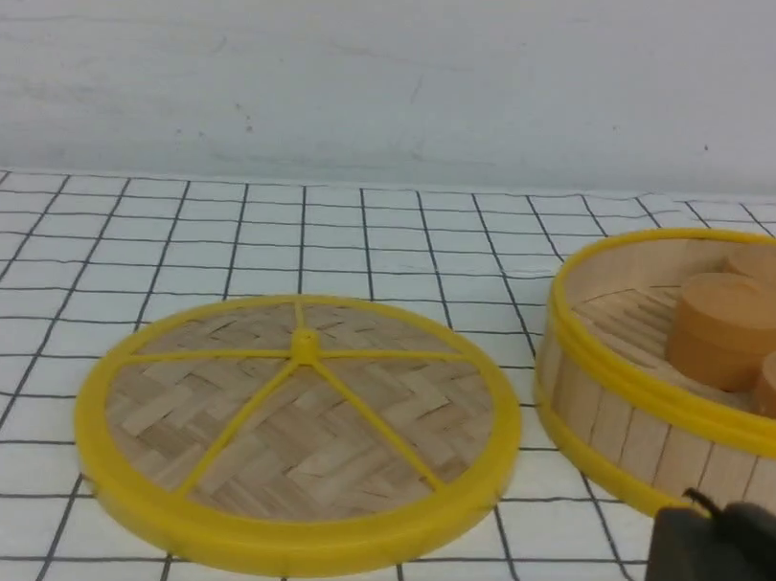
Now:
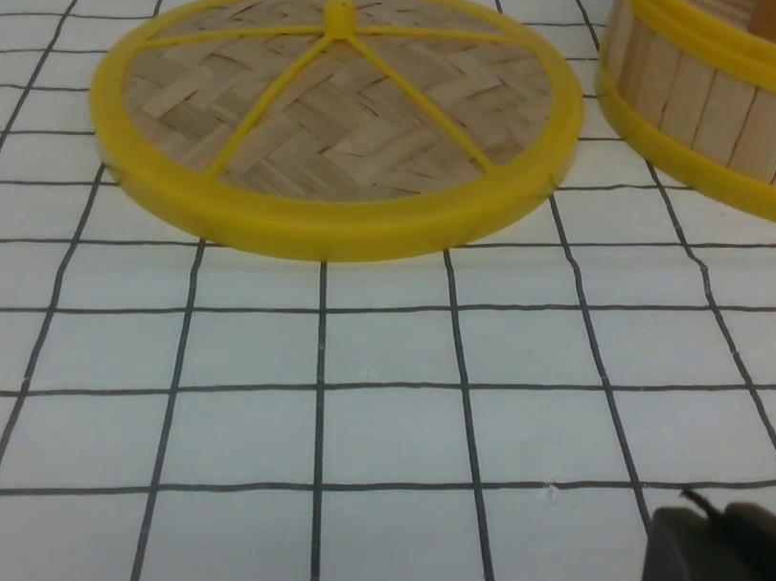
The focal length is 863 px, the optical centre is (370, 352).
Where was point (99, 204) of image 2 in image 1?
[74, 517]
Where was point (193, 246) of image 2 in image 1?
[160, 562]
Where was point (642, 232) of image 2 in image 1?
[579, 547]
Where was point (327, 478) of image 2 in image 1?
out of view
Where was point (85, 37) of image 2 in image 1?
[73, 342]
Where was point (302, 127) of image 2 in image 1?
[268, 445]
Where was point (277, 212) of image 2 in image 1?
[242, 531]
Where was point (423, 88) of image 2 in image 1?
[379, 406]
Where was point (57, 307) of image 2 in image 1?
out of view
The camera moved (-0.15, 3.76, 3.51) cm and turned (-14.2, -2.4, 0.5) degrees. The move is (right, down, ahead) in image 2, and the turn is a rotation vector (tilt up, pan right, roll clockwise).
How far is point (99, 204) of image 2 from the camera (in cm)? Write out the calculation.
Same point in image 1: (74, 517)
Lens distortion: small
With the camera's turn undone = (74, 517) rotated by (14.2, 2.4, -0.5) degrees = (119, 303)
Shift in y = 303 - 204 = 99 px
Pixels from centre = 303 - 352 = -49 px
Depth = (focal length · move down - pixels from centre · move ahead) / shift = (863 · 3.76 - (-49) · 3.51) / 99 = (3244.88 - (-171.99)) / 99 = 3416.87 / 99 = 34.5 cm
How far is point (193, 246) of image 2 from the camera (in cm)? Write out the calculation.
Same point in image 1: (160, 562)
Lens distortion: small
With the camera's turn undone = (160, 562) rotated by (14.2, 2.4, -0.5) degrees = (204, 345)
Shift in y = 345 - 246 = 99 px
Pixels from centre = 345 - 352 = -7 px
Depth = (focal length · move down - pixels from centre · move ahead) / shift = (863 · 3.76 - (-7) · 3.51) / 99 = (3244.88 - (-24.57)) / 99 = 3269.45 / 99 = 33.0 cm
